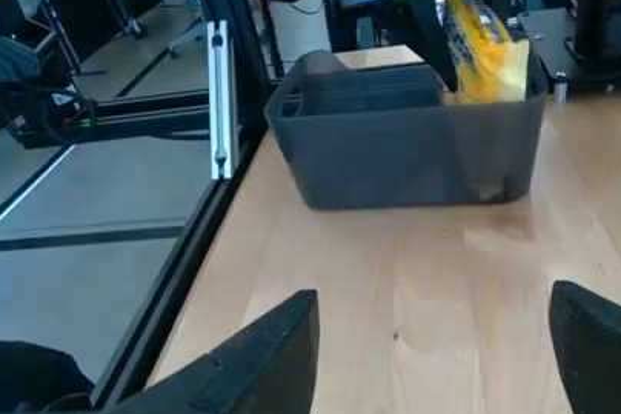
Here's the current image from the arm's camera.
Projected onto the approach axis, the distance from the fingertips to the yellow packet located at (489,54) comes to 0.256 meters.
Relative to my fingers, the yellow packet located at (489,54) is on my right.
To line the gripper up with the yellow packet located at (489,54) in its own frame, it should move 0.062 meters to the right and 0.050 meters up.
